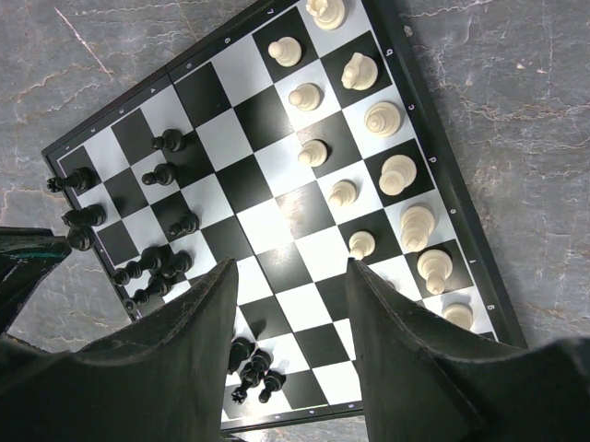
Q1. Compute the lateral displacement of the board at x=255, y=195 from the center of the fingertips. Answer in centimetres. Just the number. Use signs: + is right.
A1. -2.4

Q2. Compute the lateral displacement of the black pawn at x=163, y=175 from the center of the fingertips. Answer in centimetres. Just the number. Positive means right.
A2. -8.9

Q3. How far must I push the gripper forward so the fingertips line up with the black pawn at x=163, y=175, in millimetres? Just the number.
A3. 119

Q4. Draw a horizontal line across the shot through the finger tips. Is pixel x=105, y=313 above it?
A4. no

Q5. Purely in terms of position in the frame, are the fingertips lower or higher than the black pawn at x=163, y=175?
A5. lower

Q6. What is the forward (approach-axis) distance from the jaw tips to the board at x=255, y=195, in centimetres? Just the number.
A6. 10.0

